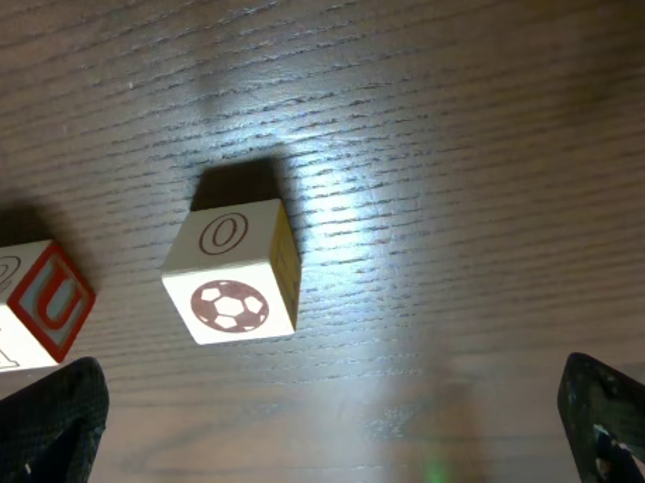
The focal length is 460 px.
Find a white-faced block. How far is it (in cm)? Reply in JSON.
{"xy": [233, 262], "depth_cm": 11.7}
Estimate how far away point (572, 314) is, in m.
0.166
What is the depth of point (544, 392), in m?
0.194
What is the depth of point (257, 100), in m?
0.121
